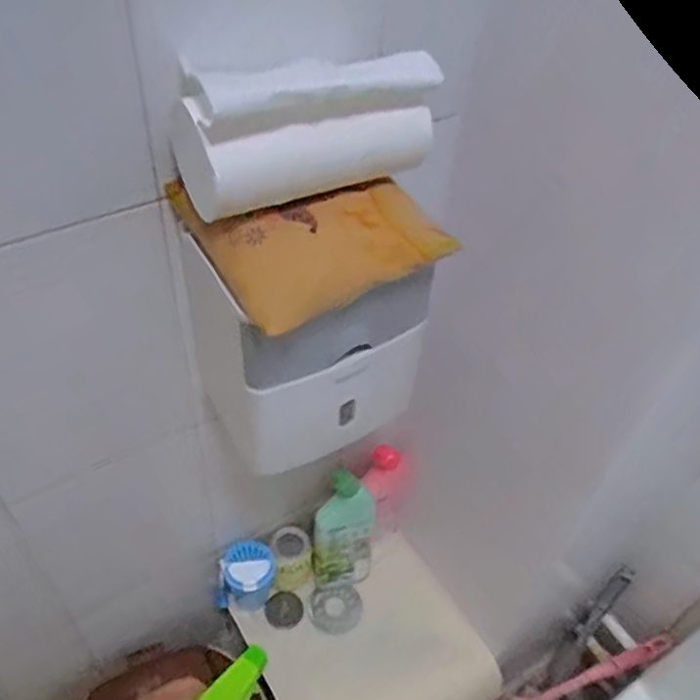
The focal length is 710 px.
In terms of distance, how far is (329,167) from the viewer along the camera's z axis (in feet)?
1.742

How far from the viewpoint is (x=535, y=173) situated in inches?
31.98

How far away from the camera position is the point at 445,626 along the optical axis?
1.043 metres

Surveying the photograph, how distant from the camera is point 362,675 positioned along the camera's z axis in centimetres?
103.2

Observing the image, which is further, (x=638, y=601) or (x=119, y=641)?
(x=638, y=601)

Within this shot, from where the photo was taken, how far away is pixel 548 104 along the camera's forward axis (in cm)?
76.1

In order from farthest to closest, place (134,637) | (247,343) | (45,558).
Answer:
(134,637)
(45,558)
(247,343)

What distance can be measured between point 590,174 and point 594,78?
11.1 cm

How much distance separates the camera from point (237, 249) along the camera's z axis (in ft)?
1.701

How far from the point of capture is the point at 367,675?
1.031m

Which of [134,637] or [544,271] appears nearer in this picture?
[544,271]

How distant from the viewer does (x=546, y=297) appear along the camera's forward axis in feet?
3.005

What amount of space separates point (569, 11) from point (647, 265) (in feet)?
1.095

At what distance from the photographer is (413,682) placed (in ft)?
3.364

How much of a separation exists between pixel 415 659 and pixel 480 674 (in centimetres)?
9.4

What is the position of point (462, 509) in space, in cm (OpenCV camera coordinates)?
(16.6, 23.5, 104.2)

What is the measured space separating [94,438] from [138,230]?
22.8 centimetres

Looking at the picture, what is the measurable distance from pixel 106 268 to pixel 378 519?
623 mm

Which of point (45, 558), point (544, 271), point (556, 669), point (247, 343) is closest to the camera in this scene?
point (247, 343)

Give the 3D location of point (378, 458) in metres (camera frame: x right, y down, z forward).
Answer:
(0.039, 0.147, 0.967)

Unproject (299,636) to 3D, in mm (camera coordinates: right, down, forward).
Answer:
(-74, 420, 1036)

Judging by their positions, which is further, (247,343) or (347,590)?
(347,590)

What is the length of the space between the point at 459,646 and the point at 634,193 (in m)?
0.673
